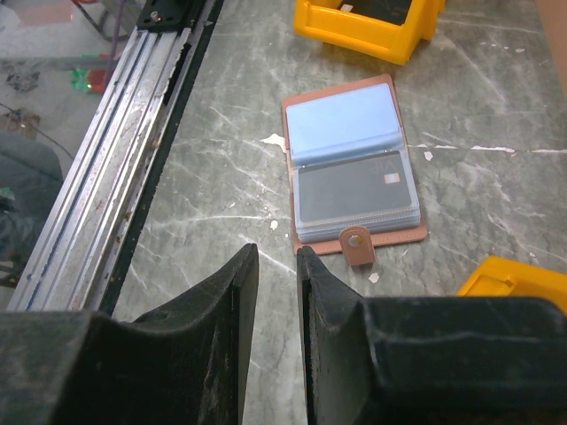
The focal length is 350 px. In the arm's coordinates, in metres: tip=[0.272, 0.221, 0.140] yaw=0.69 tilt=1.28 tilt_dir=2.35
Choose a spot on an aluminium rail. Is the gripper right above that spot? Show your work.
Aluminium rail: at (106, 177)
Spot straight below the gripper: (331, 295)
Offset right in the picture ≈ -0.239 m
Offset up in the picture ≈ 0.132 m
Picture right, in the arm's axes = (cos(yaw), sin(yaw)) = (cos(0.69), sin(0.69)) = (0.771, 0.637)
Picture up, in the arm's axes = (-sin(yaw), cos(yaw)) = (-0.637, 0.771)
Move = offset right · picture right + offset up · picture up = -0.239 · (0.771, 0.637) + 0.132 · (-0.637, 0.771) = (-0.268, -0.050) m
Target = tip + move = (0.272, 0.221) + (-0.268, -0.050) = (0.004, 0.171) m
Length of the move = √((-0.268)² + (-0.050)²) = 0.273 m
Lined up (within 0.02 m)? 0.273 ≥ 0.02, so no
